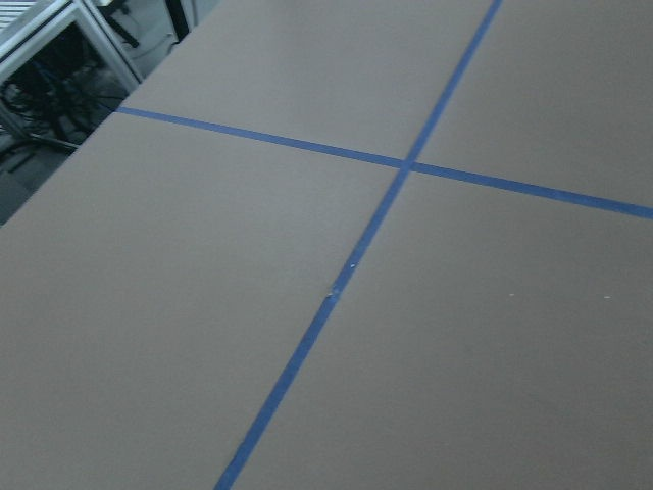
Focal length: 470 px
Prompt: How far away does point (347, 472) sit from the point where this was shot, in mm?
Response: 279mm.

Prompt: camera to point (503, 87) distance pls
Give it in mm.
Response: 433mm.

Prompt: Estimate the distance from the camera to point (79, 330). Give it in mm.
Response: 404mm.

